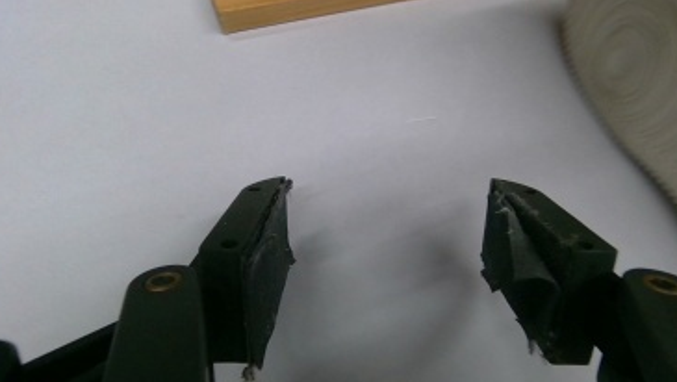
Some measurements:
Measured from the camera, pixel <258, 73> is 5.6 in away.
The range from the camera to pixel <481, 23> is 6.3 in.
The Euclidean distance from pixel <642, 36> to pixel <34, 52> measures 7.8 in.
The nearer to the camera, of pixel <605, 310> and pixel <34, 52>, is pixel <605, 310>.
The vector from pixel <388, 121> to pixel <234, 180> has a length of 2.1 in.
Looking through the camera, pixel <642, 36> is about 4.6 in away.
